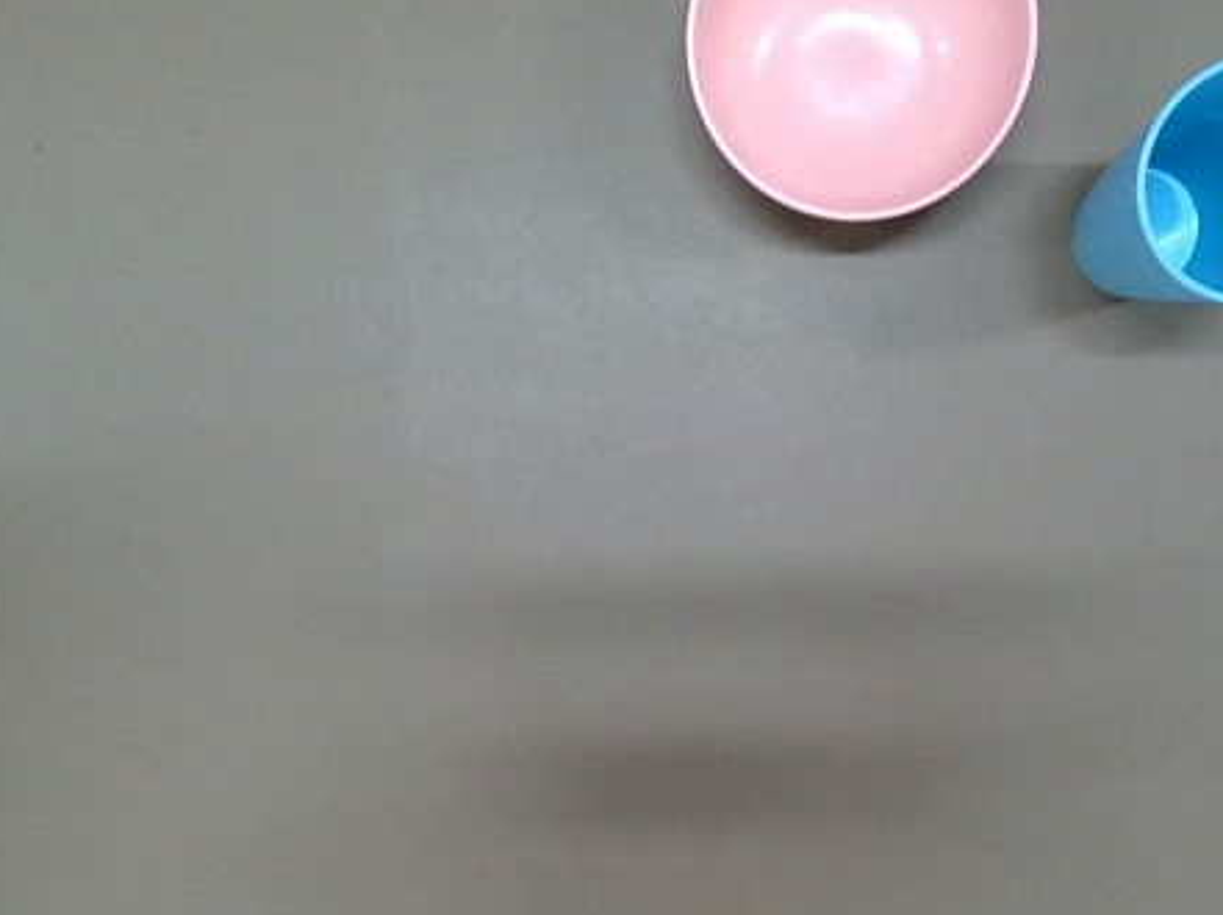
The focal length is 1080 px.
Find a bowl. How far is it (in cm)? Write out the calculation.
Location: (861, 73)
Edge pixels: (691, 84), (1027, 84)
Apparent size = 1027 − 691 = 336 px
Real size ≈ 13.1 cm
Distance = focal length × real size / apparent size = 1080 × 13.1 / 336 = 42.1 cm
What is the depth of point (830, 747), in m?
0.52
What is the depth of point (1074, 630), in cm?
50.4
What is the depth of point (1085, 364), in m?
0.48
